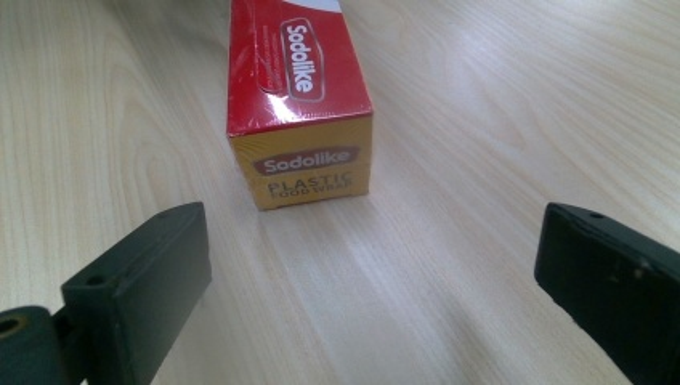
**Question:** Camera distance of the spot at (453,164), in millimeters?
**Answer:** 169 millimeters, roughly.

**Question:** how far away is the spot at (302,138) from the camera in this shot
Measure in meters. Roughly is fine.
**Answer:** 0.12 meters or so.

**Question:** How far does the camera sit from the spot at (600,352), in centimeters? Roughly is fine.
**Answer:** Estimated at 12 centimeters.

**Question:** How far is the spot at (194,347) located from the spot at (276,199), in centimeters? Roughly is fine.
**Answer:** Best guess: 6 centimeters.

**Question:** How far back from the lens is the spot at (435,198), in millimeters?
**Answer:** It's roughly 159 millimeters from the lens.

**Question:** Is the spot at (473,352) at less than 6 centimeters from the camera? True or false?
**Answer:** false

